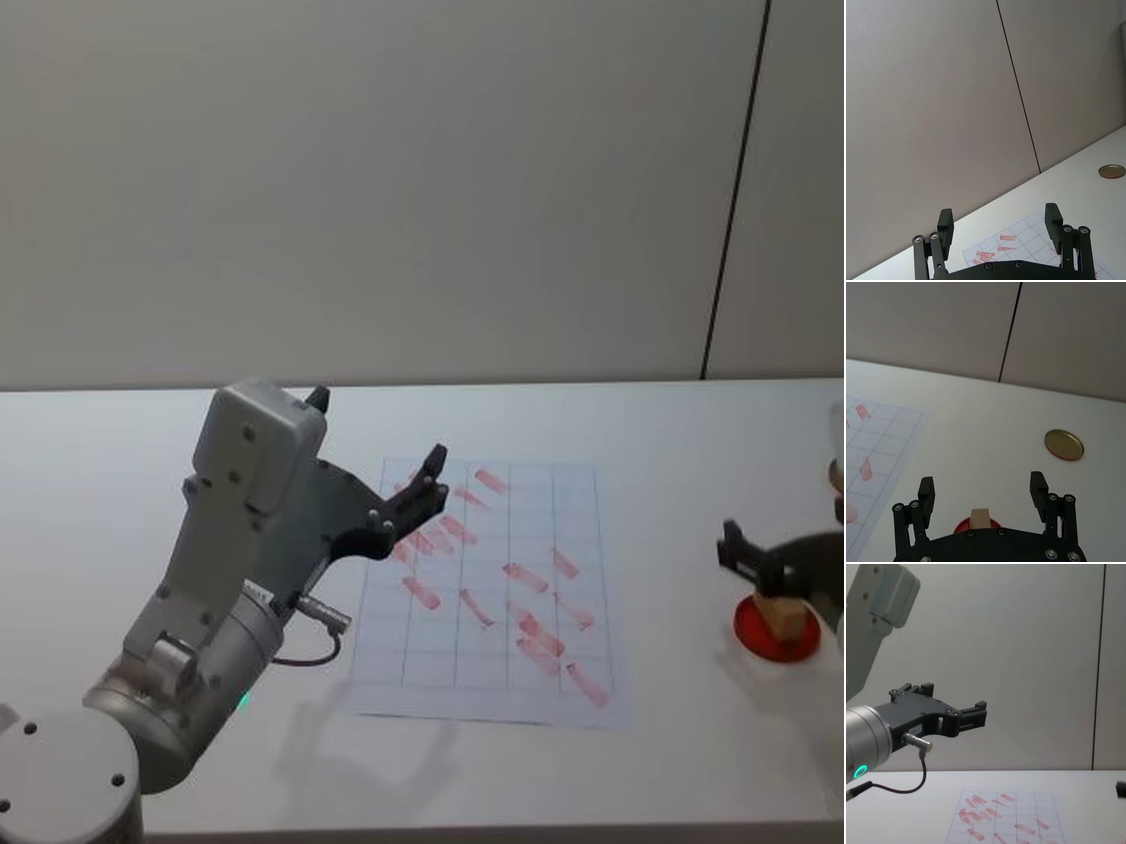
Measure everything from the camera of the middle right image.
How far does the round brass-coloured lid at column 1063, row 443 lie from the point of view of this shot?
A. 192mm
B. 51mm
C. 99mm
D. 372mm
D
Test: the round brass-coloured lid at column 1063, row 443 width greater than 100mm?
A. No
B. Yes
A
